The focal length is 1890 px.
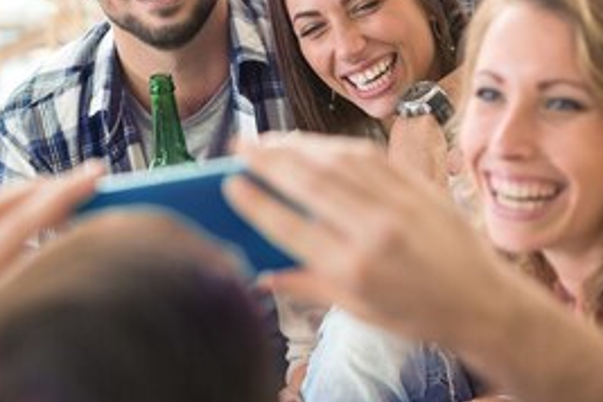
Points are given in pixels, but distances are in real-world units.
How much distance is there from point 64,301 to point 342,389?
1462 millimetres

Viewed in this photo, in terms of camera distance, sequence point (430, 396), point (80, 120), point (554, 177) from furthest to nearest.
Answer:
point (80, 120), point (430, 396), point (554, 177)

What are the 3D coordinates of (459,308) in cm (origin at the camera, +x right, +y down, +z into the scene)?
(7, 4, 79)

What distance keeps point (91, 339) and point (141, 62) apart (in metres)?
1.91

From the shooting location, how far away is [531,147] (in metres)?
1.54

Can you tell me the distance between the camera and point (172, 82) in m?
2.42

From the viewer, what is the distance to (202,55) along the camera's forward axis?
105 inches

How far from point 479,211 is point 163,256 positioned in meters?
0.91

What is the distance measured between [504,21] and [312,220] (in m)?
0.79

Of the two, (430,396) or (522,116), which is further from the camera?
(430,396)

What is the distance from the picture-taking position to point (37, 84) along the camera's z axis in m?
2.69

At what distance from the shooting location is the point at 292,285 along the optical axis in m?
0.95

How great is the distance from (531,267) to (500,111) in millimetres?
183

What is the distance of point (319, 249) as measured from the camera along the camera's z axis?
79 cm

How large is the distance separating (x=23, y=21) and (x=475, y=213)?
2.91m

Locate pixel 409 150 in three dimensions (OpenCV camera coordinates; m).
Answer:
(0.13, -0.06, 2.33)

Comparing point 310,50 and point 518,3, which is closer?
point 518,3

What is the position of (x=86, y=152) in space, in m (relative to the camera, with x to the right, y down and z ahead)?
(-0.29, -0.07, 2.62)

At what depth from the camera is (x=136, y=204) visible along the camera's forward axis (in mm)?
1057

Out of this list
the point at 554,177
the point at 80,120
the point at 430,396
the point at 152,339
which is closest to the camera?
the point at 152,339

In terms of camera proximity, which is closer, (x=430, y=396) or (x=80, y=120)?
(x=430, y=396)

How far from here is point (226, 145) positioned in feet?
8.59

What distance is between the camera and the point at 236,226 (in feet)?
3.42
